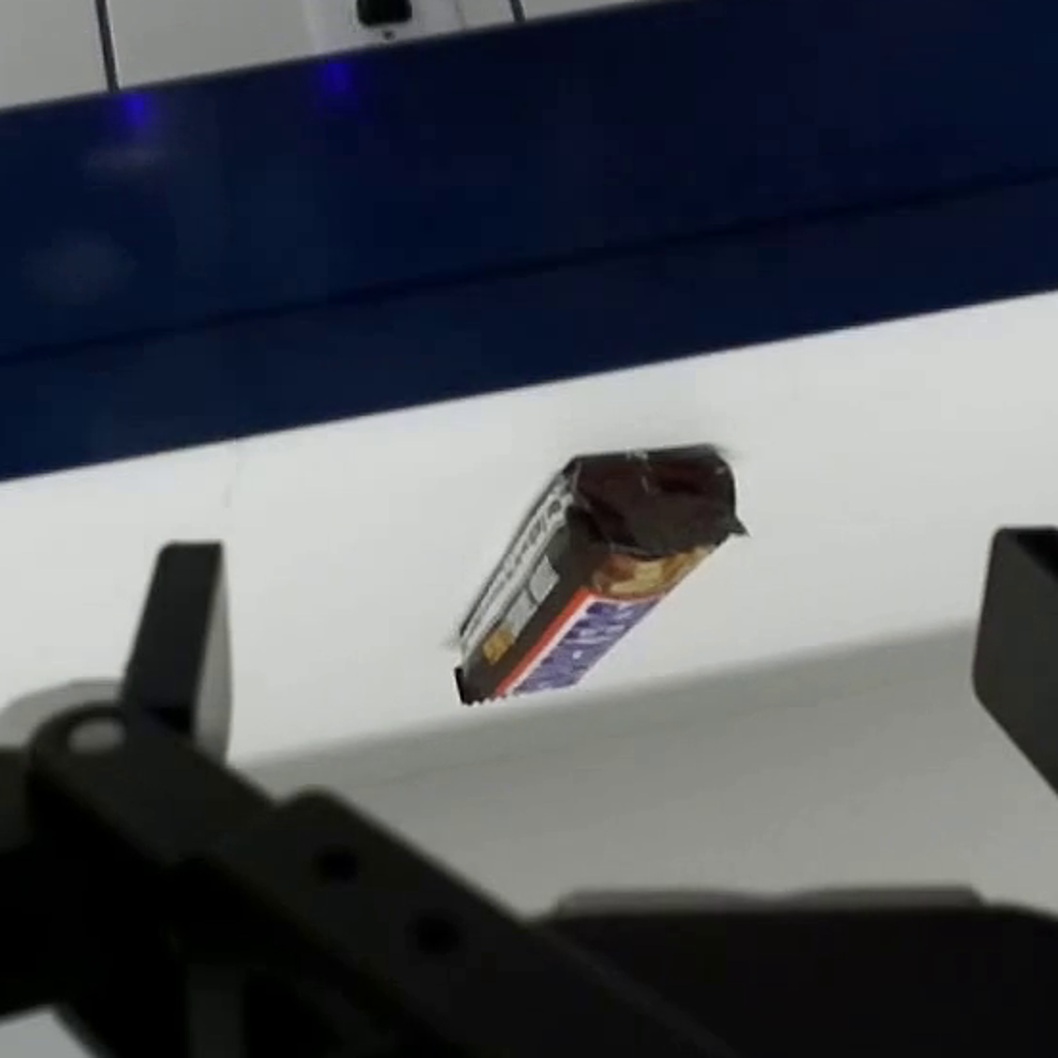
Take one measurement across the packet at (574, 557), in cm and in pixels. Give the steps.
Real span ≈ 3.0 cm
Opposite edges: (531, 508), (633, 625)
Span in pixels = √((633 - 531)² + (625 - 508)²) = 155 px
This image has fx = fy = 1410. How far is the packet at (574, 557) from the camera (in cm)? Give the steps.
Depth = focal length × real span / span in pixels = 1410 × 3.0 / 155 = 27.3 cm
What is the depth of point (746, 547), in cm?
33.2
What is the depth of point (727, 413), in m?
0.253
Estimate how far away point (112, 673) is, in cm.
32.7
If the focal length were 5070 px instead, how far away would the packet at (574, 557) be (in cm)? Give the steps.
Depth = focal length × real span / span in pixels = 5070 × 3.0 / 155 = 98.1 cm
